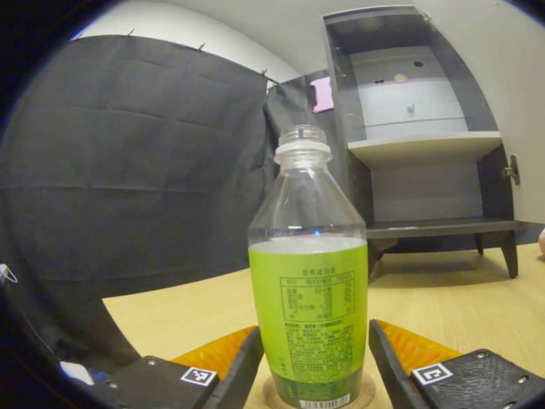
Looking at this photo, would you say the spot at (237, 175) is nearer to the camera than the spot at (411, 137)?
Answer: no
Looking at this photo, would you say the spot at (334, 329) is nearer to the camera than the spot at (239, 255)?
Answer: yes
Looking at this photo, would you say the spot at (207, 120) is nearer to the camera than the spot at (295, 49)?
Answer: yes
For the log: distance between the spot at (237, 175) and the spot at (334, 329)?
Answer: approximately 114.7 cm
If I drew a straight line from the spot at (295, 49) to the spot at (142, 100), how long would it be?
Answer: approximately 235.8 cm
How far back from the lens is the spot at (142, 100)?
Answer: approximately 83.5 cm
What is the distance between the spot at (411, 137) and the spot at (207, 120), measured point to point?
Answer: approximately 104.5 cm
